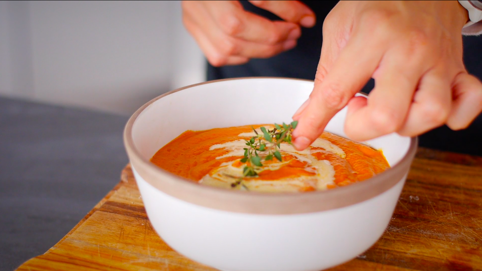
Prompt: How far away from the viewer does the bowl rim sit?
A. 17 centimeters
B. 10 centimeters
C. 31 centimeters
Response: C

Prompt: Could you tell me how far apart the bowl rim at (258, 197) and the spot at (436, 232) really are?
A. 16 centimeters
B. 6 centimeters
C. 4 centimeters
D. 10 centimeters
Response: A

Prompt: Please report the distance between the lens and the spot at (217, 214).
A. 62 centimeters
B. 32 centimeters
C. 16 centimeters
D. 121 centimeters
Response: B

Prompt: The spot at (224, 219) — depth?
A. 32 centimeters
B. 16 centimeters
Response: A

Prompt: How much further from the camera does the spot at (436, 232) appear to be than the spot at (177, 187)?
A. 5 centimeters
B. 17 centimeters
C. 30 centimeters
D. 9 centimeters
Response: D

